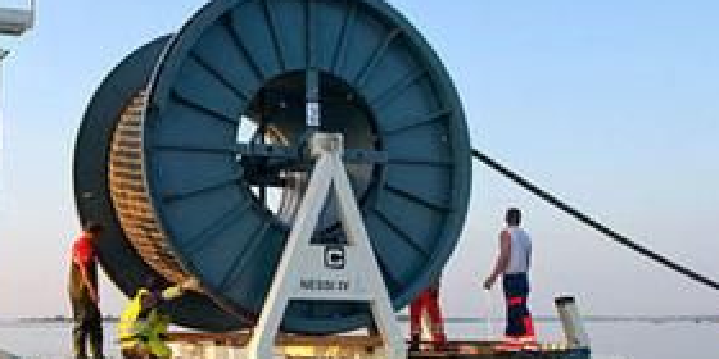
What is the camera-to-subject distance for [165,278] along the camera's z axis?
1451 centimetres

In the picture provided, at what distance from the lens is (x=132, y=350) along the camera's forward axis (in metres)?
13.3

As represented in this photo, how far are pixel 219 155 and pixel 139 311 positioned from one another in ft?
6.69

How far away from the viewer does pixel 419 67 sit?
51.9ft

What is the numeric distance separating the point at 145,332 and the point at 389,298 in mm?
2741

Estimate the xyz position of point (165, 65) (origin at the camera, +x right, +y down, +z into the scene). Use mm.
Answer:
(-2138, -1264, 13735)

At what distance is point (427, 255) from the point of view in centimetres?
1555

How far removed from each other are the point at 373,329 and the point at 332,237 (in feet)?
3.82

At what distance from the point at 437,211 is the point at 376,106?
1.54m

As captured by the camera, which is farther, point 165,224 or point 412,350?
point 412,350

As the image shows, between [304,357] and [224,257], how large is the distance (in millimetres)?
1858

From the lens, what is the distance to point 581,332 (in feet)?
50.0

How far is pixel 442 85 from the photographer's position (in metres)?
15.7

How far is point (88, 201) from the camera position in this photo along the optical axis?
1476 cm

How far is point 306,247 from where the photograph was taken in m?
13.5

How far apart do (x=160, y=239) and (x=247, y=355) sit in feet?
5.26

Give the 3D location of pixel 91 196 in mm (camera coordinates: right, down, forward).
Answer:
(-3196, 198, 14739)

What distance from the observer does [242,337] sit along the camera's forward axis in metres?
14.6

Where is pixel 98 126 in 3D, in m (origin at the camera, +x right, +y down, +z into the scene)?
(-3.18, -0.65, 15.11)
